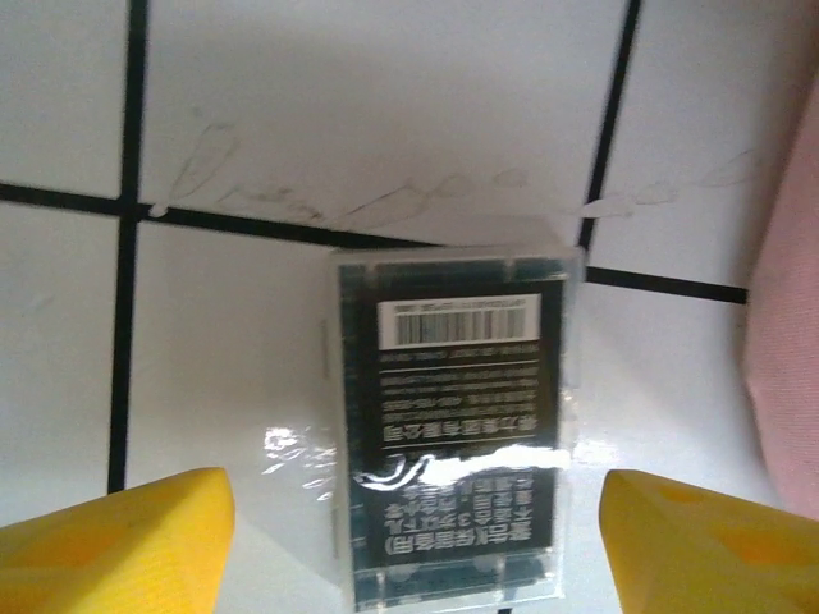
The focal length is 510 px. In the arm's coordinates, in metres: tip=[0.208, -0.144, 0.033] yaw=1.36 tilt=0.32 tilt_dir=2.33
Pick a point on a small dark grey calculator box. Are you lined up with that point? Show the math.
Small dark grey calculator box: pixel (448, 384)
Going straight down, the gripper lands at: (398, 448)
Offset right in the picture ≈ 0.011 m
Offset up in the picture ≈ 0.016 m
Picture right, in the arm's axes = (cos(yaw), sin(yaw)) = (cos(1.36), sin(1.36)) = (0.209, 0.978)
Picture up, in the arm's axes = (-sin(yaw), cos(yaw)) = (-0.978, 0.209)
Move = offset right × picture right + offset up × picture up = 0.011 × (0.209, 0.978) + 0.016 × (-0.978, 0.209) = (-0.013, 0.014) m
Target = tip + move = (0.208, -0.144) + (-0.013, 0.014) = (0.195, -0.130) m
Length of the move = √((-0.013)² + 0.014²) = 0.019 m
Lined up (within 0.02 m)? 0.019 < 0.02, so yes
